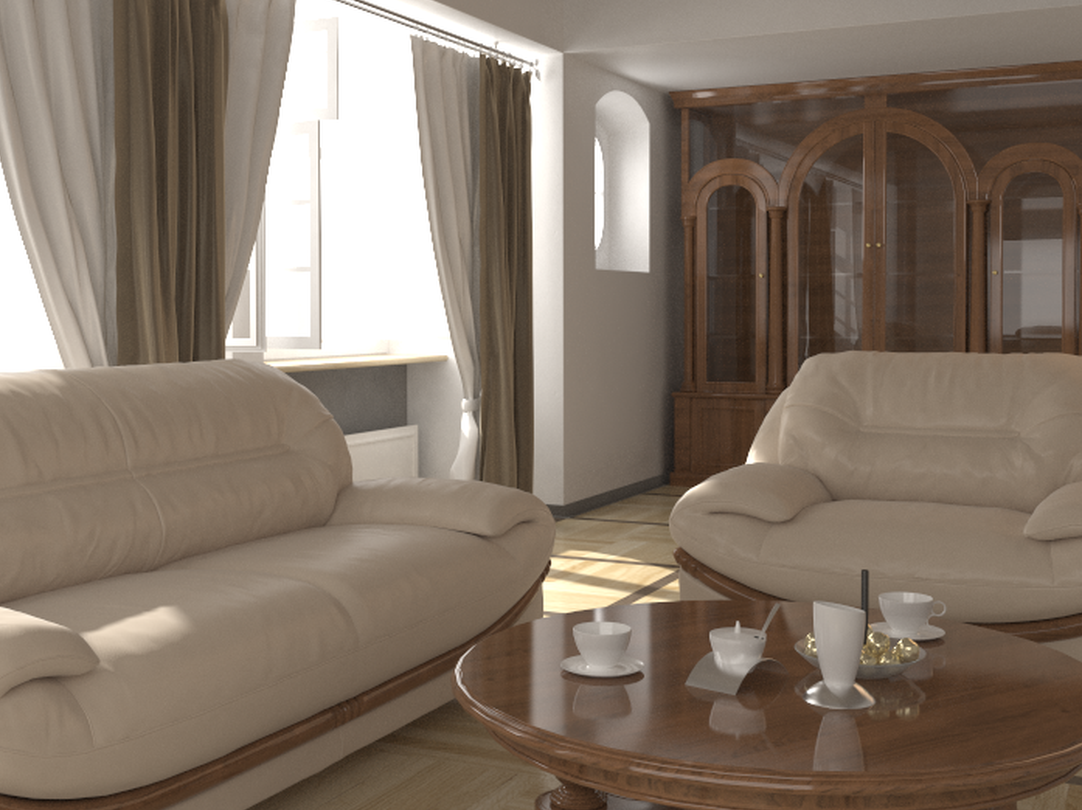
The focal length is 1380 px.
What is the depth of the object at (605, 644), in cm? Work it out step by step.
Opposite edges: (574, 639), (630, 639)
Real size ≈ 10.1 cm
Size in the image = 630 − 574 = 56 px
Depth = focal length × real size ÷ size in the image = 1380 × 10.1 ÷ 56 = 248.9 cm
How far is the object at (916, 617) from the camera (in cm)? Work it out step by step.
Opposite edges: (880, 610), (946, 610)
Real size ≈ 12.9 cm
Size in the image = 946 − 880 = 66 px
Depth = focal length × real size ÷ size in the image = 1380 × 12.9 ÷ 66 = 269.7 cm
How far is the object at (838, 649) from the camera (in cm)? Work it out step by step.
Opposite edges: (846, 605), (835, 709)
Real size ≈ 17.4 cm
Size in the image = √((846 − 835)² + (709 − 605)²) = 105 px
Depth = focal length × real size ÷ size in the image = 1380 × 17.4 ÷ 105 = 228.7 cm
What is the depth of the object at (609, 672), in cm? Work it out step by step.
Opposite edges: (560, 666), (643, 669)
Real size ≈ 14.8 cm
Size in the image = √((643 − 560)² + (669 − 666)²) = 83 px
Depth = focal length × real size ÷ size in the image = 1380 × 14.8 ÷ 83 = 246.1 cm
